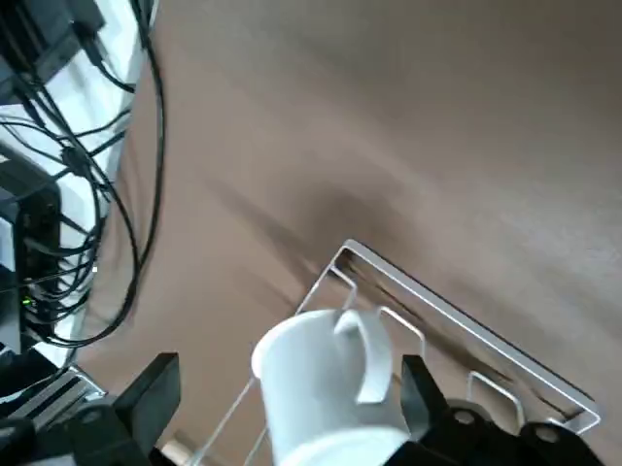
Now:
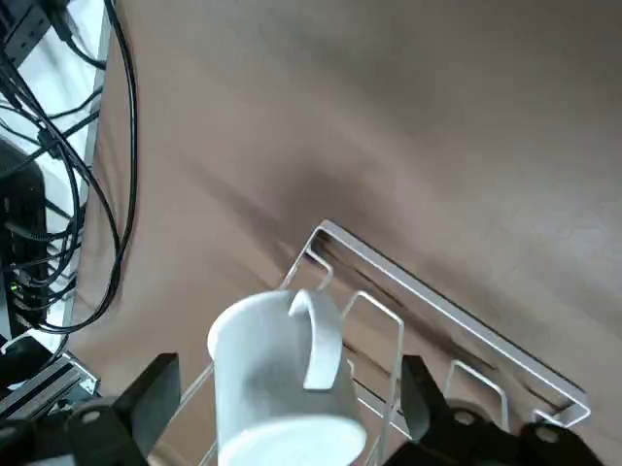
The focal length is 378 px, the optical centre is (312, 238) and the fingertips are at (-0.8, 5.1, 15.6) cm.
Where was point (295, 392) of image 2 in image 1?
[347, 406]
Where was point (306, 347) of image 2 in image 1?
[356, 363]
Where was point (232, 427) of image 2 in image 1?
[289, 441]
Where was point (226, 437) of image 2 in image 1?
[284, 450]
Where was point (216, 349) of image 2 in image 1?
[262, 367]
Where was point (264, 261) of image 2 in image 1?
[288, 278]
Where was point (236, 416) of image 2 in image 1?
[293, 432]
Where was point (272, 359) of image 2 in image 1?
[323, 376]
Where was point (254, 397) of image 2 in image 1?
[309, 413]
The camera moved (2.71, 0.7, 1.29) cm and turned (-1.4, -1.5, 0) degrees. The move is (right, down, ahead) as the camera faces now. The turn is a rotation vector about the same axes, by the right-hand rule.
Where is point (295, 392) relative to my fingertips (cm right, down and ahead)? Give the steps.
Same point in image 1: (347, 406)
Lens distortion: small
Corrected for the turn = (347, 406) rotated by (1.4, 1.5, 0) degrees = (357, 395)
Parallax in x = 357 - 295 = 62 px
Pixels from centre = 357 - 312 = 45 px
Depth = (focal length * move right - pixels from centre * move ahead) / parallax = (378 * 2.71 - 45 * 1.29) / 62 = (1024.38 - 58.05) / 62 = 966.33 / 62 = 15.6 cm
Right of the camera = (x - centre x) * depth / focal length = (295 - 312) * 15.6 / 378 = -0.7 cm
Down from the camera = (y - centre y) * depth / focal length = (392 - 238) * 15.6 / 378 = 6.4 cm
Offset = (right, down, depth) - fingertips = (-0.7, 6.4, 15.6) - (-0.8, 5.1, 15.6) = (0.1, 1.3, 0.0) cm
Is that point where the fingertips would close? maybe
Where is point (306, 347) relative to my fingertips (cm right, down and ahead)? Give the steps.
Same point in image 1: (356, 363)
Lens distortion: small
Corrected for the turn = (356, 363) rotated by (1.4, 1.5, 0) degrees = (366, 353)
Parallax in x = 366 - 306 = 60 px
Pixels from centre = 366 - 312 = 54 px
Depth = (focal length * move right - pixels from centre * move ahead) / parallax = (378 * 2.71 - 54 * 1.29) / 60 = (1024.38 - 69.66) / 60 = 954.72 / 60 = 15.9 cm
Right of the camera = (x - centre x) * depth / focal length = (306 - 312) * 15.9 / 378 = -0.3 cm
Down from the camera = (y - centre y) * depth / focal length = (347 - 238) * 15.9 / 378 = 4.6 cm
Offset = (right, down, depth) - fingertips = (-0.3, 4.6, 15.9) - (-0.8, 5.1, 15.6) = (0.5, -0.5, 0.3) cm
Is that point where the fingertips would close? yes
